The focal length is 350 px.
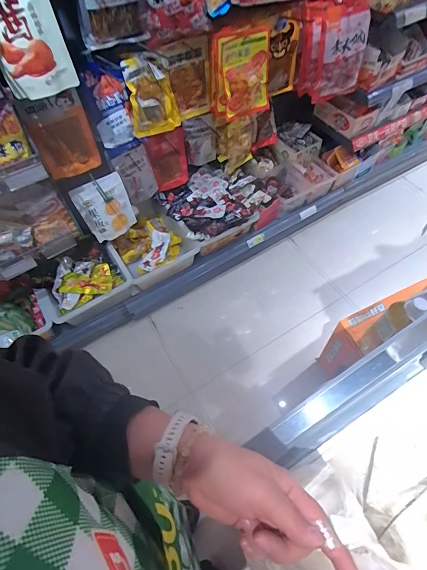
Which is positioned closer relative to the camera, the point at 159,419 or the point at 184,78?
the point at 159,419

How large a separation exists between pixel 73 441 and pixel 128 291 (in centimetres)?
106.0

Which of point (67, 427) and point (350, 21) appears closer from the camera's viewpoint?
point (67, 427)

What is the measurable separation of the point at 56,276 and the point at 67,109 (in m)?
0.639

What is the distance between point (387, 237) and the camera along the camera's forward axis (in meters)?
1.863

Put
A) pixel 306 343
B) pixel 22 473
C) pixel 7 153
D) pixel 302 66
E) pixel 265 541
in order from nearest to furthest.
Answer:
pixel 22 473 → pixel 265 541 → pixel 7 153 → pixel 302 66 → pixel 306 343

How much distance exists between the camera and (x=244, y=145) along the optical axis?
138.1 centimetres

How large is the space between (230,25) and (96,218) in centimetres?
72.5

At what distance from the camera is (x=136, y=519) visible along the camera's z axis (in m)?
0.391

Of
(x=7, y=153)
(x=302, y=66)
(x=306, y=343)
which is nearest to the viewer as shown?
(x=7, y=153)

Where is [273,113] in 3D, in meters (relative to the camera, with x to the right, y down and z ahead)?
(0.256, -0.729, 1.465)

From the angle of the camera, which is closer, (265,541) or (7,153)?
(265,541)

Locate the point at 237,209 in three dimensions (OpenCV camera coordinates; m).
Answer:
(0.096, -0.302, 1.380)

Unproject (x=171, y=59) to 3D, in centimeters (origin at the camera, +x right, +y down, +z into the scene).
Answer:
(-12.2, -65.4, 100.4)

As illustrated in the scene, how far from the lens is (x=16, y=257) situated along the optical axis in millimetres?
1052

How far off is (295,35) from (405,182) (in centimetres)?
106.0

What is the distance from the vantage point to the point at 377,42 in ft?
4.040

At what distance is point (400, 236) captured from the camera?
1.856 m

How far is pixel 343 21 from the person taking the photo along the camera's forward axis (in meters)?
1.055

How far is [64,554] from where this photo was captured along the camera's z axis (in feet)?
0.637

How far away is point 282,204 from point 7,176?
1.019 meters

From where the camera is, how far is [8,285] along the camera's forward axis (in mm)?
1369

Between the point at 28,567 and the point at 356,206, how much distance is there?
1.905 m
